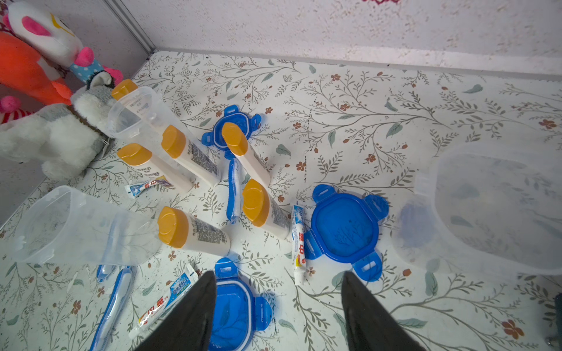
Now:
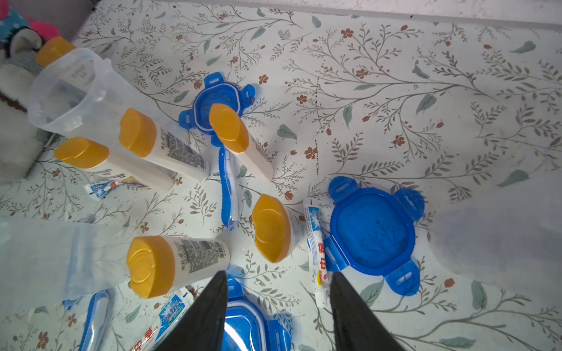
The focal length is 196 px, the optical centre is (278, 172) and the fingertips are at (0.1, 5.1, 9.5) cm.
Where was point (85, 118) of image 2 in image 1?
[141, 130]
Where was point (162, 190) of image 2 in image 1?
[183, 191]
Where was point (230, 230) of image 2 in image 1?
[232, 223]
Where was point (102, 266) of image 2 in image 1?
[130, 249]
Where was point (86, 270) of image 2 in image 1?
[118, 251]
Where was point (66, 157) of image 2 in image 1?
[125, 155]
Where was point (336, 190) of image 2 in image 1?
[318, 195]
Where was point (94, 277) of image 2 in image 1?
[122, 258]
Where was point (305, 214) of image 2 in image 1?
[291, 212]
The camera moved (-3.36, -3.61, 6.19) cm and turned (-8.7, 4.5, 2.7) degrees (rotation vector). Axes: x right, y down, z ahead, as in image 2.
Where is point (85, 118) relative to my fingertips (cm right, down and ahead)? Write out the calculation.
In image 1: (141, 130)
Lens distortion: small
Corrected for the turn = (141, 130) rotated by (8.7, -4.5, -2.7) degrees = (107, 102)
Disparity in x = 107 − 85 = 22 px
Pixels from centre = 107 − 278 = -171 px
Depth = (focal length × move right − pixels from centre × move ahead) ÷ disparity = (196 × (-3.36) − (-171) × 6.19) ÷ 22 = (-658.56 − (-1058.49)) ÷ 22 = 399.93 ÷ 22 = 18.2 cm
Right of the camera ≈ -17.9 cm
Down from the camera ≈ -4.6 cm
Offset = (right, down, depth) − fingertips = (-17.9, -4.6, 18.2) − (0.1, 5.1, 9.5) = (-18.0, -9.7, 8.7) cm
Would closing now pinch that exact spot? no
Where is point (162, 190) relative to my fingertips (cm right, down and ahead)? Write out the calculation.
In image 1: (183, 191)
Lens distortion: small
Corrected for the turn = (183, 191) rotated by (8.7, -4.5, -2.7) degrees = (164, 166)
Disparity in y = 166 − 190 = -24 px
Pixels from centre = 166 − 172 = -6 px
Depth = (focal length × move down − pixels from centre × move ahead) ÷ disparity = (196 × (-3.61) − (-6) × 6.19) ÷ (-24) = (-707.56 − (-37.14)) ÷ (-24) = -670.42 ÷ (-24) = 27.9 cm
Right of the camera = (x − centre x) × depth ÷ focal length = (162 − 278) × 27.9 ÷ 196 = -16.5 cm
Down from the camera = (y − centre y) × depth ÷ focal length = (190 − 172) × 27.9 ÷ 196 = 2.6 cm
Offset = (right, down, depth) − fingertips = (-16.5, 2.6, 27.9) − (0.1, 5.1, 9.5) = (-16.6, -2.5, 18.4) cm
Would closing now pinch that exact spot? no
